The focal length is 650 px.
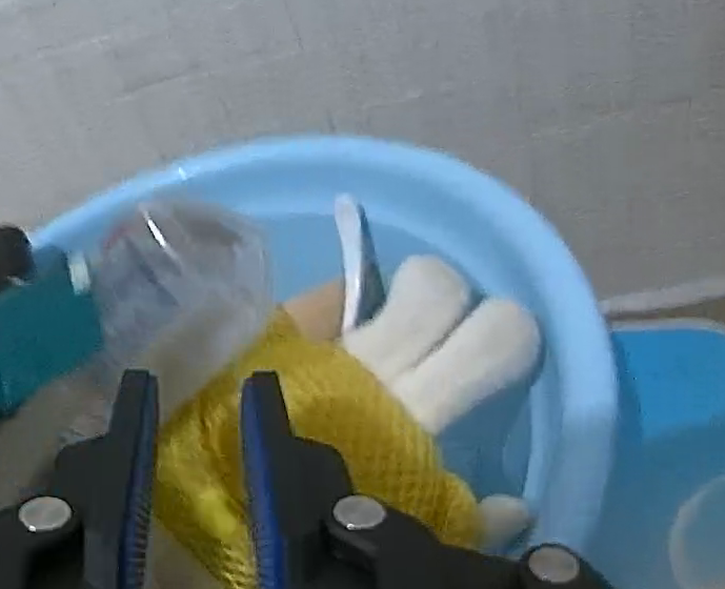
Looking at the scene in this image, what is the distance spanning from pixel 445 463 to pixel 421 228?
9.6cm

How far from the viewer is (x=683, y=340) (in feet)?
0.845

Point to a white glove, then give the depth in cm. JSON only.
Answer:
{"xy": [458, 343], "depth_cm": 16.4}

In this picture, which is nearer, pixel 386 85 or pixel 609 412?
pixel 609 412

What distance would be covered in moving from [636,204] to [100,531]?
741mm

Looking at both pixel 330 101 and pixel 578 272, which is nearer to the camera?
pixel 578 272

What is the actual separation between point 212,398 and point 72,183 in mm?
675

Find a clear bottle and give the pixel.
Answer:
[195, 269]

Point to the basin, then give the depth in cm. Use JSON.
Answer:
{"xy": [574, 311], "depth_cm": 16.3}

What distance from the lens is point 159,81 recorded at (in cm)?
61.8

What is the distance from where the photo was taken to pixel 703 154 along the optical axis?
0.654 meters

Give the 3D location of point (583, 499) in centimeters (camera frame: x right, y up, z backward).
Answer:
(4.8, -4.3, -12.7)

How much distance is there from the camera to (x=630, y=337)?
0.266 metres

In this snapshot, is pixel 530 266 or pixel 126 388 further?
pixel 530 266

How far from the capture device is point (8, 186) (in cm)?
73.2

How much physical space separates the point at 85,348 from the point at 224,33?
20.94 inches

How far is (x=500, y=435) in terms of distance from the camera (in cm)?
17.3

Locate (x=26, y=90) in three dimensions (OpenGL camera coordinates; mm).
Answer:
(-369, 227, -623)

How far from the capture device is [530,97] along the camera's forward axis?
61.8cm

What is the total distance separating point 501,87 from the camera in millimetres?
612
